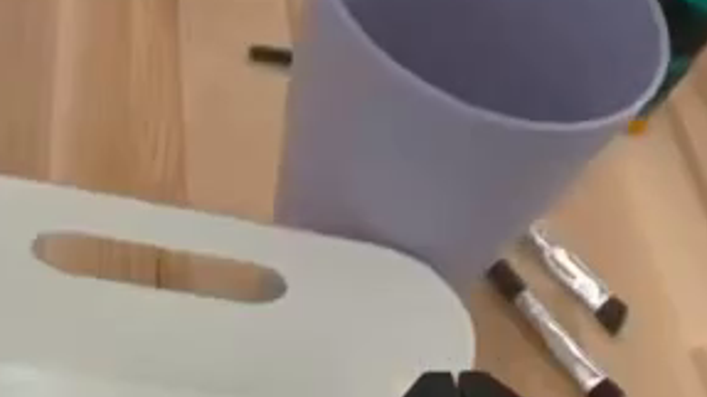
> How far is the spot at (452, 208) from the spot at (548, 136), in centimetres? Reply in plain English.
Measured in 3D, the distance from the spot at (452, 208) to the spot at (548, 136) is 2.8 cm.
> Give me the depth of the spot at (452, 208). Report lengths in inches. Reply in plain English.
In camera coordinates, the spot at (452, 208) has a depth of 6.5 in.
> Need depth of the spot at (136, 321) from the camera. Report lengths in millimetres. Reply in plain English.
The estimated depth of the spot at (136, 321) from the camera is 205 mm.
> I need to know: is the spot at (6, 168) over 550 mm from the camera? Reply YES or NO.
NO
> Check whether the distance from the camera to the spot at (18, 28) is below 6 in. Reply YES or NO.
NO
